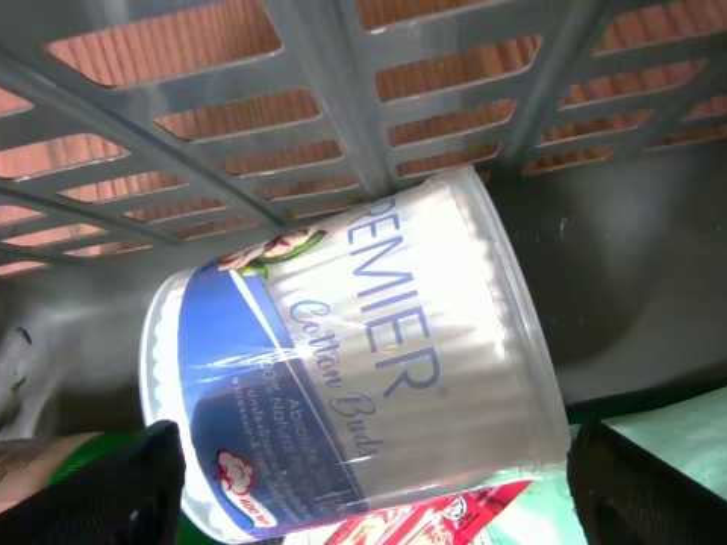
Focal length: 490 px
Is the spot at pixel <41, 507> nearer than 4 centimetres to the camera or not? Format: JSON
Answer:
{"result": false}
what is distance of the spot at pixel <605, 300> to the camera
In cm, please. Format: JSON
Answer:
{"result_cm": 16.3}
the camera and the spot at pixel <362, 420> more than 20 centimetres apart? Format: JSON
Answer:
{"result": false}
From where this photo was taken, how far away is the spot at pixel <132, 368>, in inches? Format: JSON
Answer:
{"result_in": 7.2}
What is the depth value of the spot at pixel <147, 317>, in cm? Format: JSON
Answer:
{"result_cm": 11.5}
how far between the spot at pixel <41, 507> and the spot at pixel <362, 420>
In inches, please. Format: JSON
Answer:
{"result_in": 2.1}
